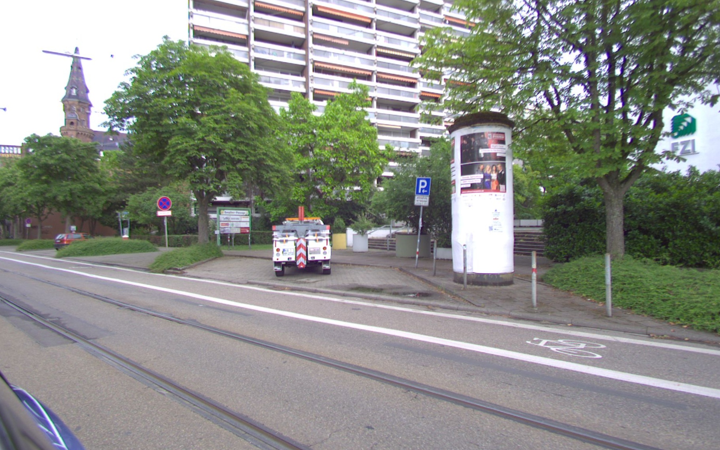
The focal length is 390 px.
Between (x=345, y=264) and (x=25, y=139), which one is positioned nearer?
(x=345, y=264)

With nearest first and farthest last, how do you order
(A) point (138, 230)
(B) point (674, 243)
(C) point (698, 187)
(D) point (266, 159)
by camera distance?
1. (B) point (674, 243)
2. (C) point (698, 187)
3. (D) point (266, 159)
4. (A) point (138, 230)

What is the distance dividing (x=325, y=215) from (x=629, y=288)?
25277mm

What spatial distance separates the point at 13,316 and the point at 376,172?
77.5 feet

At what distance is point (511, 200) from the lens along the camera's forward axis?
970cm

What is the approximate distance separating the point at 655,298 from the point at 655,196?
21.6 ft

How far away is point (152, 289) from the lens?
34.9 ft

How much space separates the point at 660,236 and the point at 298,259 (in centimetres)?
1096

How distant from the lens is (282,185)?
2235 centimetres

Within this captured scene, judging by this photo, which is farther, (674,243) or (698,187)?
(698,187)

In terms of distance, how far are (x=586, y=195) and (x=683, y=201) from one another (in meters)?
2.53

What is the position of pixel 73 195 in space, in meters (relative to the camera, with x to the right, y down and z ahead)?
(-25.71, -2.56, 35.42)

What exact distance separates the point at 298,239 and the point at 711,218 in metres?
11.5

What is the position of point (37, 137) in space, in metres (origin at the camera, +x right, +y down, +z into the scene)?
(-28.90, -7.61, 35.27)

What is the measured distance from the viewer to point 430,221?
17265 millimetres

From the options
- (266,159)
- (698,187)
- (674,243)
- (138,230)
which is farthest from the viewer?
(138,230)

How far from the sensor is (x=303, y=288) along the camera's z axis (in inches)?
415

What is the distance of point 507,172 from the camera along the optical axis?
9610 mm

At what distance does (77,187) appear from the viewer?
35050mm

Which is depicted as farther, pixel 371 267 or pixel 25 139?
pixel 25 139

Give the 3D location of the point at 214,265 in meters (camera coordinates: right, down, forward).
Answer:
(-6.54, 1.76, 17.66)

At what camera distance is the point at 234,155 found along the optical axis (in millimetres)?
18018

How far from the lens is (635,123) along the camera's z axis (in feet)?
26.7
